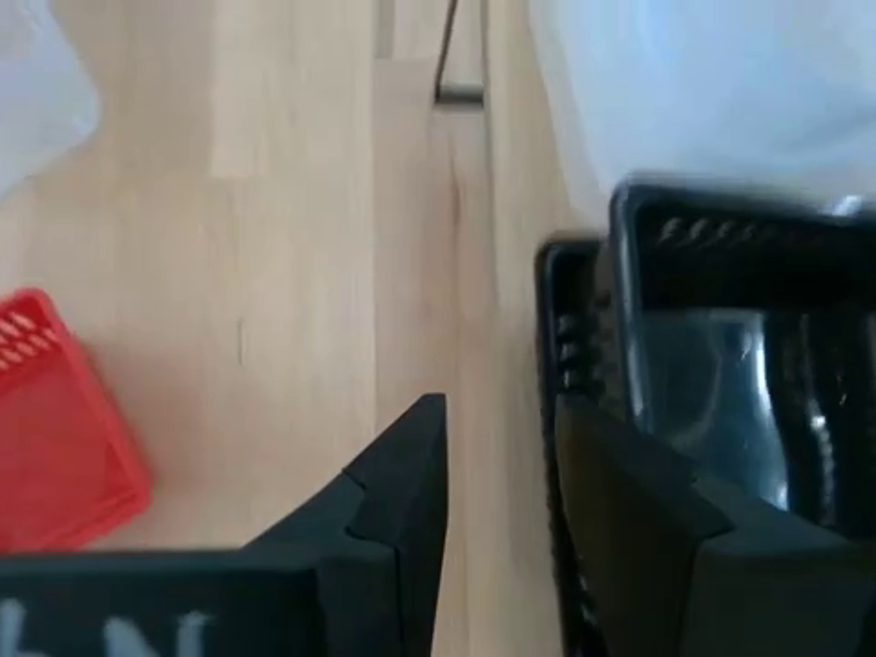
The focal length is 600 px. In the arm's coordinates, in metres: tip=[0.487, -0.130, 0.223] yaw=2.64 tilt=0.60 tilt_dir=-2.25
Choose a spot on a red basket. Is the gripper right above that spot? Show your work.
Red basket: at (8, 473)
Going straight down, the gripper lands at: (418, 459)
Error right in the picture ~ -0.209 m
Error up in the picture ~ -0.008 m
Picture right, in the arm's axes = (cos(yaw), sin(yaw)) = (cos(2.64), sin(2.64)) = (-0.877, 0.481)
Picture up, in the arm's axes = (-sin(yaw), cos(yaw)) = (-0.481, -0.877)
Move = error right * picture right + error up * picture up = -0.209 * (-0.877, 0.481) + (-0.008) * (-0.481, -0.877) = (0.187, -0.094) m
New position = tip + move = (0.487, -0.130) + (0.187, -0.094) = (0.674, -0.224) m
Length of the move = sqrt(0.187**2 + (-0.094)**2) = 0.209 m
Lined up (within 0.02 m)? 0.209 >= 0.02, so no
